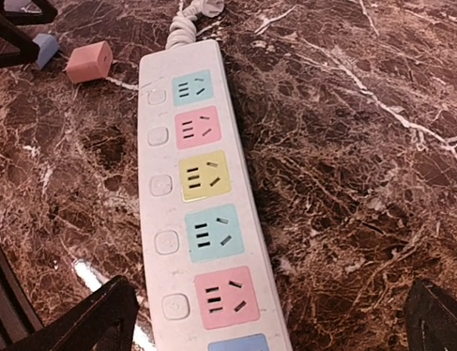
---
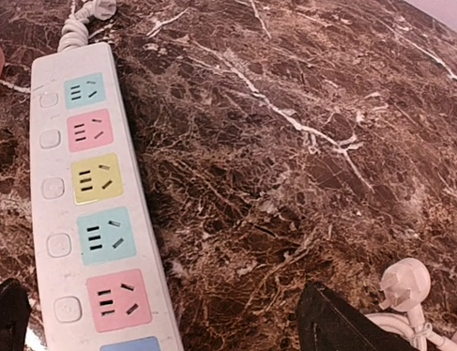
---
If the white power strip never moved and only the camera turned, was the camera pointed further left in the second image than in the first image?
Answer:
no
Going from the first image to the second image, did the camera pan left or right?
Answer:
right
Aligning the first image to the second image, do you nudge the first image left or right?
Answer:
left
